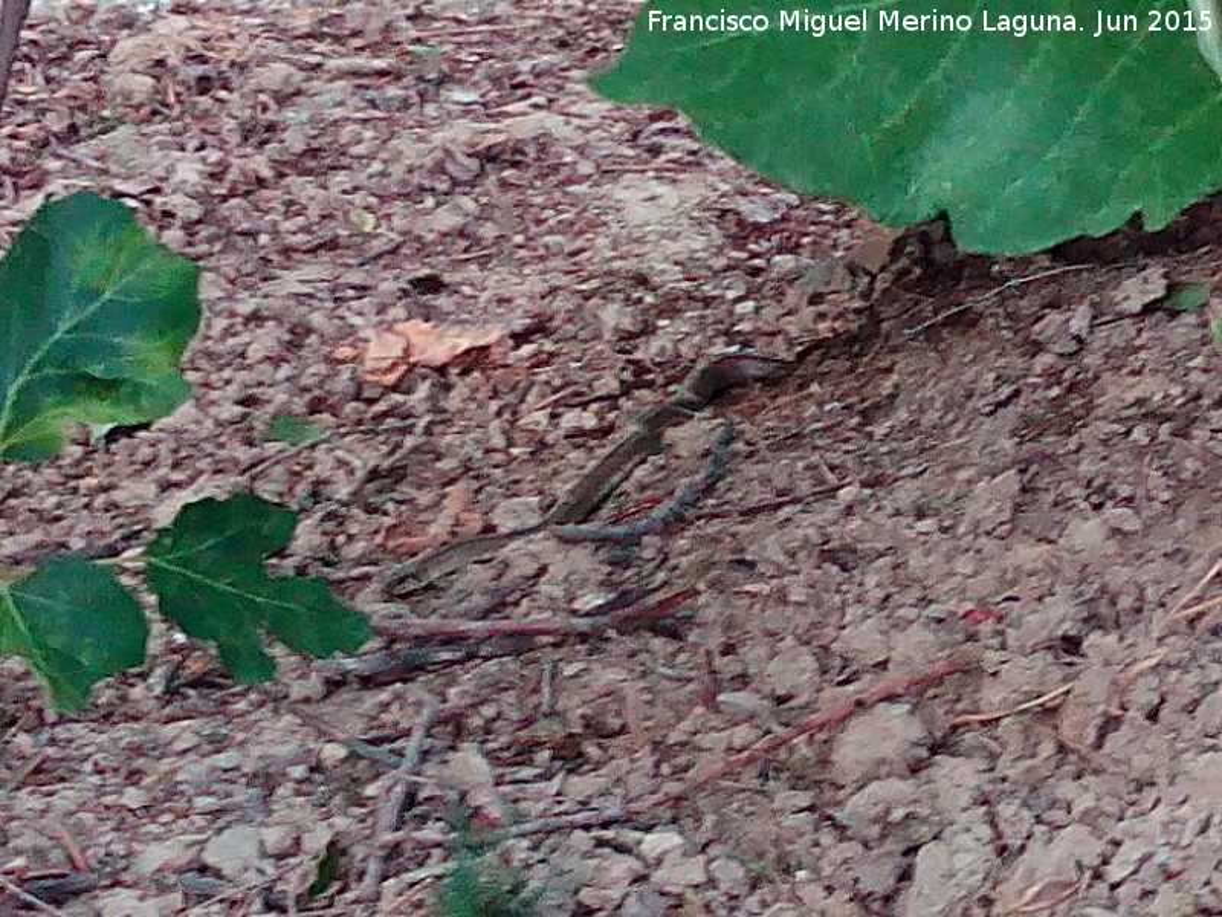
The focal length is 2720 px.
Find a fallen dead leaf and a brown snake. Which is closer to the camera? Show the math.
Fallen dead leaf: at (423, 347), depth ≈ 202.6 cm
Brown snake: at (611, 476), depth ≈ 182.8 cm
Comparison: 182.8 < 202.6
Closer: brown snake
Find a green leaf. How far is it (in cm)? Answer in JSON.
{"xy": [242, 586], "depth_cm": 146.8}
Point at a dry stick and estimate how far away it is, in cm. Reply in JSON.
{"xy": [805, 729], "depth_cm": 155.6}
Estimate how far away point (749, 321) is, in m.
2.03
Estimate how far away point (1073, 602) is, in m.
1.56
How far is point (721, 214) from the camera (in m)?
2.19
